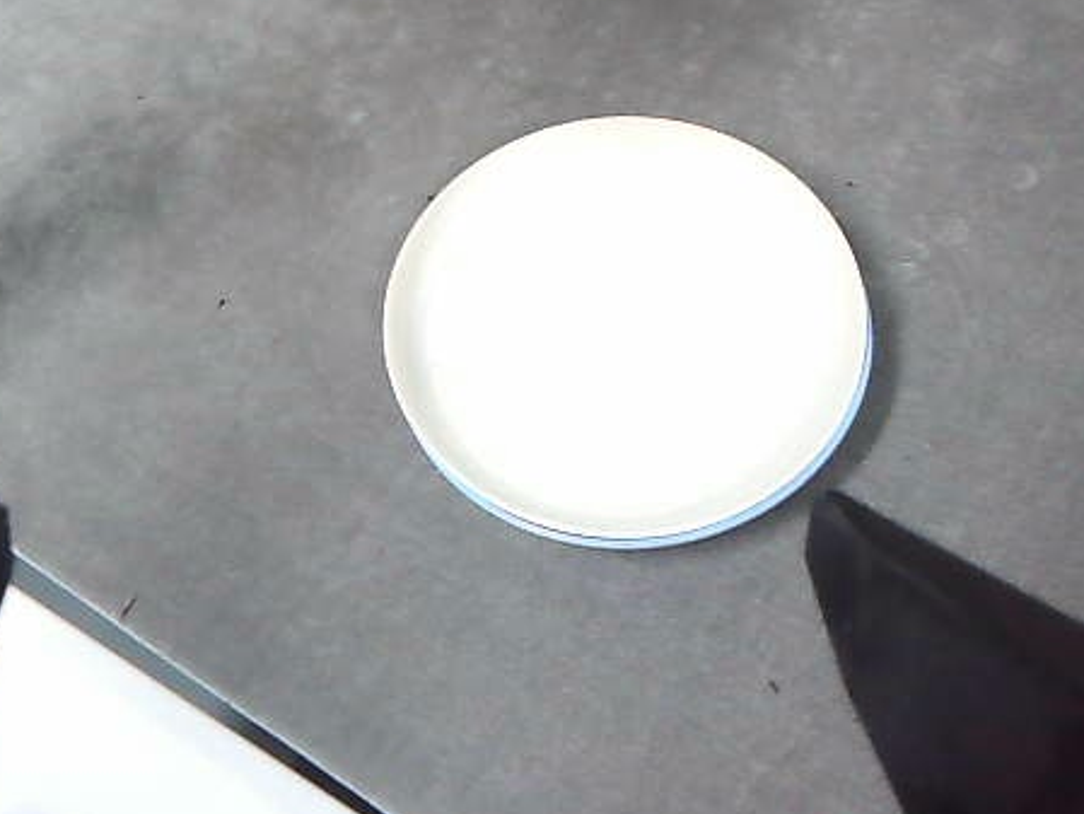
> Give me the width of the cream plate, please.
0.208 metres
